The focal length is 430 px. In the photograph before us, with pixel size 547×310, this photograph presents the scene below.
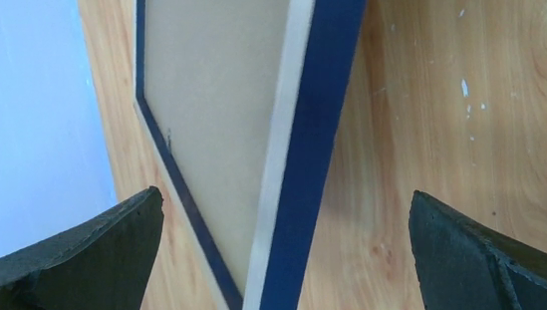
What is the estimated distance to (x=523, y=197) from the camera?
214 millimetres

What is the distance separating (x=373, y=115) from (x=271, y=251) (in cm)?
13.6

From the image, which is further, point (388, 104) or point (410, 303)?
point (410, 303)

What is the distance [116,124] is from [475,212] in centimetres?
45.0

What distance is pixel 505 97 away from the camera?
0.21m

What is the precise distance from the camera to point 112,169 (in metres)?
0.60

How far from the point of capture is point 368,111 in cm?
27.0

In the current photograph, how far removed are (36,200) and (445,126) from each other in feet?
1.65

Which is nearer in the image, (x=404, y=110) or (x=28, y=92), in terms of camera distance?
(x=404, y=110)

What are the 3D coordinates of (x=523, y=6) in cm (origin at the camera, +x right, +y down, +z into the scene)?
(11.6, -6.9, 19.4)

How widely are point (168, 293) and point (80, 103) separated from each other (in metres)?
0.27

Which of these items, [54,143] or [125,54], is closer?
[125,54]

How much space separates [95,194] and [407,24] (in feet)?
1.61

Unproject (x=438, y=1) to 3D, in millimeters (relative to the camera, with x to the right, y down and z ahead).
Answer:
(87, -81, 222)

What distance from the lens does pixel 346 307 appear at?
0.33 m

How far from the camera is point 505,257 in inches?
3.43

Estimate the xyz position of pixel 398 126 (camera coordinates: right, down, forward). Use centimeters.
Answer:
(7.5, -1.7, 25.7)

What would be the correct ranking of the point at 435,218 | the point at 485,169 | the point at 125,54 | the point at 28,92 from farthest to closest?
the point at 28,92 > the point at 125,54 > the point at 485,169 > the point at 435,218

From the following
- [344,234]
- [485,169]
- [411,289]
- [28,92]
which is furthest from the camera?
[28,92]

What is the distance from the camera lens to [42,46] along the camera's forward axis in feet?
1.77

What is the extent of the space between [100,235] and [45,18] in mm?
537

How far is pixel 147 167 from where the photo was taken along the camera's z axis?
513 mm

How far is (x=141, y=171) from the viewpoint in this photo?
528mm
